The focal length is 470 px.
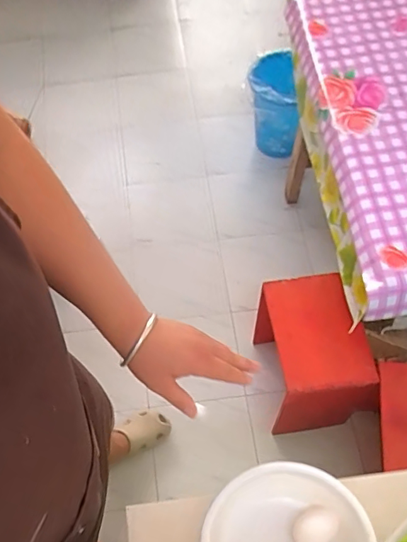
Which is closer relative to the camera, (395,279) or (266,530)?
(266,530)

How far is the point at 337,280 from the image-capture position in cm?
123.7

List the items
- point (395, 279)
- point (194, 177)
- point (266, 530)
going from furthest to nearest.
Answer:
1. point (194, 177)
2. point (395, 279)
3. point (266, 530)

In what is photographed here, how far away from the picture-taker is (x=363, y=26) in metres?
1.48

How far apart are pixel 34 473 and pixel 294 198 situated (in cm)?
164.3

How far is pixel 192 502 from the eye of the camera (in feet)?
1.72

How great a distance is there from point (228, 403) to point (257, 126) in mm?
1035

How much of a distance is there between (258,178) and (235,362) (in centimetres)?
147.0

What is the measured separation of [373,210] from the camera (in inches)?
43.70

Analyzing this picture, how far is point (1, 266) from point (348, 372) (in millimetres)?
946

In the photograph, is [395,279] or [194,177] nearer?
[395,279]

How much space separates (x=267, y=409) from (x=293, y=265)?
50.8 cm

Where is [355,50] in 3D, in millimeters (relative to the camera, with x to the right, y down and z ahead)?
(389, -520, 1442)

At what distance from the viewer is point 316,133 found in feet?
4.46

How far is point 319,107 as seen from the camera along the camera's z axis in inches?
54.00

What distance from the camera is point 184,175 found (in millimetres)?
1944

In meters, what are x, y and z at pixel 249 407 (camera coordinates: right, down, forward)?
(0.140, 0.422, 1.380)

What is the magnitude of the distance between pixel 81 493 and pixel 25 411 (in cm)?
16.1

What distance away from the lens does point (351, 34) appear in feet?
4.86

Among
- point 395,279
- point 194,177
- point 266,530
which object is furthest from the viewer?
point 194,177

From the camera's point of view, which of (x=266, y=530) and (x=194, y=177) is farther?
(x=194, y=177)

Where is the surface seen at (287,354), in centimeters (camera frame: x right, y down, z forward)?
(20.6, 21.2, 114.4)

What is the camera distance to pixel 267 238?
177.3 centimetres
